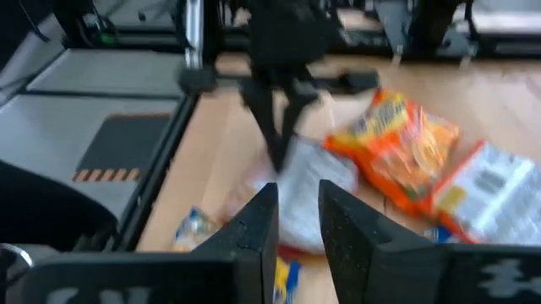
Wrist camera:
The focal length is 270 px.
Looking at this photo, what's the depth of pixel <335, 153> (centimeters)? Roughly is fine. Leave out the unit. 29
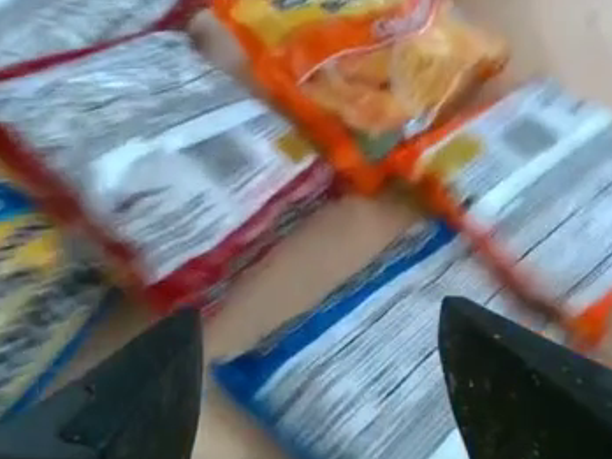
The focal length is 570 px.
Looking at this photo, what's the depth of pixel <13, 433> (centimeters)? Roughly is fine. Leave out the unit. 6
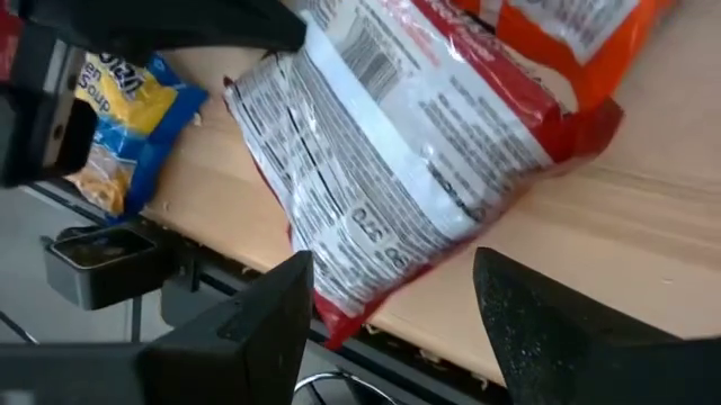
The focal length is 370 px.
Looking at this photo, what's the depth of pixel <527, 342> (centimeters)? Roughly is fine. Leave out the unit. 8
